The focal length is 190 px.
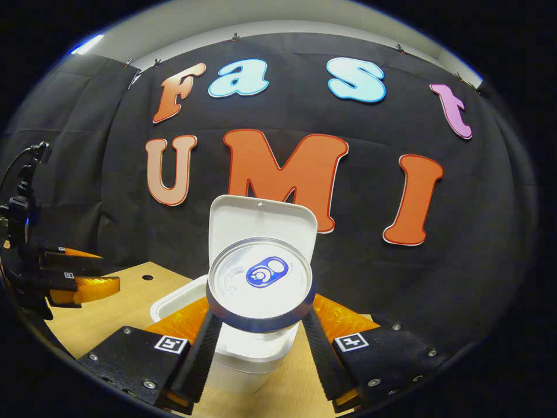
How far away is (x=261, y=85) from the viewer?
430 mm

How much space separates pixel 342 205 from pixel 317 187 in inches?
3.35

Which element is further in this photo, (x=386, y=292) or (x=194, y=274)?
(x=194, y=274)

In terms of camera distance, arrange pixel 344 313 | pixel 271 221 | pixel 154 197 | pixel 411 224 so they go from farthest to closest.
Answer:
pixel 154 197, pixel 411 224, pixel 271 221, pixel 344 313

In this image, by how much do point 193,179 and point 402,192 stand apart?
621 millimetres

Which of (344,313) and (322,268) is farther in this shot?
(322,268)

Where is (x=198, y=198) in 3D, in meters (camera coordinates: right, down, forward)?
(-0.258, -0.039, 0.558)

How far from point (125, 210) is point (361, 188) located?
92.5 cm

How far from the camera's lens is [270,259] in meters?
0.106

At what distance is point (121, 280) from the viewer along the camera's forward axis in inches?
19.75

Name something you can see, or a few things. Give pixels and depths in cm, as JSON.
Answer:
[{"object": "pop can", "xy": [260, 284], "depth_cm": 9.5}]

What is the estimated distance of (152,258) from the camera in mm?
726

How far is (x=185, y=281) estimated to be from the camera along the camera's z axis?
648 mm

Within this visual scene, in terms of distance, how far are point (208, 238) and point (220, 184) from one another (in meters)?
0.221

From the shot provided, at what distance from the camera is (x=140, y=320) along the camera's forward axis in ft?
1.123

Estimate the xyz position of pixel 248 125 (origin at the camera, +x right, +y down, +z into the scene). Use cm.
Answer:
(-7.7, -26.6, 46.4)

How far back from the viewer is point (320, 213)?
1.545ft

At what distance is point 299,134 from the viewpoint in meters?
0.439
